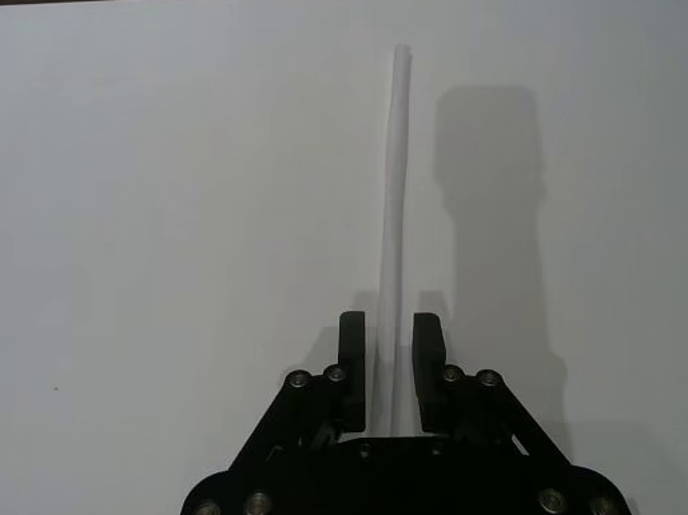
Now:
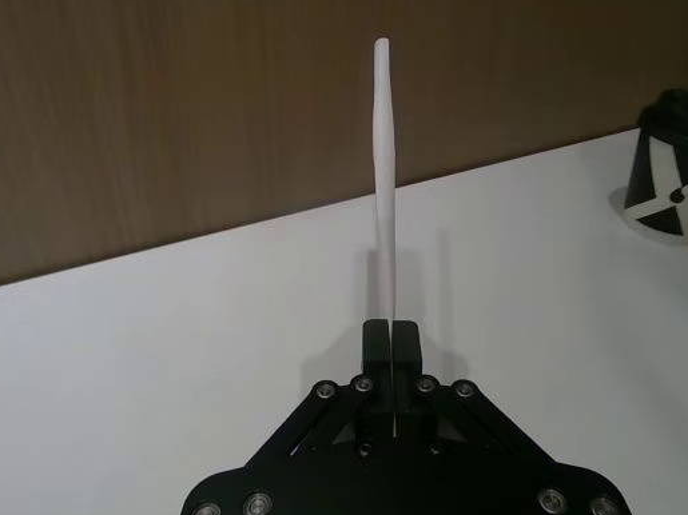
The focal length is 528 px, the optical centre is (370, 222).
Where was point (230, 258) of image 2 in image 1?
[389, 9]
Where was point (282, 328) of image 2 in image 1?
[448, 100]
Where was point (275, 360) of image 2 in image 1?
[438, 134]
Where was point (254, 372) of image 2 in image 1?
[412, 141]
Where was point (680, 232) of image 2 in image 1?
out of view
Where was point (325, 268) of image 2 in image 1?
[505, 44]
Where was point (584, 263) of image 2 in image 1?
out of view
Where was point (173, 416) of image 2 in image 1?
[312, 167]
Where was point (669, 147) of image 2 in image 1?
out of view
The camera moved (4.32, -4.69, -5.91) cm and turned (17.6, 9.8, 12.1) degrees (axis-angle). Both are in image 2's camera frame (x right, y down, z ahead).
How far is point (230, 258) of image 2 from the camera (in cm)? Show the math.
In image 1: (389, 9)
Lens distortion: small
With the camera's turn undone = (389, 9) rotated by (-17.6, -9.8, -12.1) degrees = (274, 189)
Shift in y = 189 − 258 = -69 px
Pixels from centre = 189 − 222 = -33 px
Depth = (focal length × move down − pixels from centre × move ahead) / shift = (528 × (-4.69) − (-33) × (-5.91)) / (-69) = (-2476.32 − 195.03) / (-69) = -2671.35 / (-69) = 38.7 cm
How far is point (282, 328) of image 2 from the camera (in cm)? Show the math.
In image 1: (448, 100)
Lens distortion: small
With the camera's turn undone = (448, 100) rotated by (-17.6, -9.8, -12.1) degrees = (347, 260)
Shift in y = 260 − 328 = -68 px
Pixels from centre = 260 − 222 = 38 px
Depth = (focal length × move down − pixels from centre × move ahead) / shift = (528 × (-4.69) − 38 × (-5.91)) / (-68) = (-2476.32 − (-224.58)) / (-68) = -2251.74 / (-68) = 33.1 cm
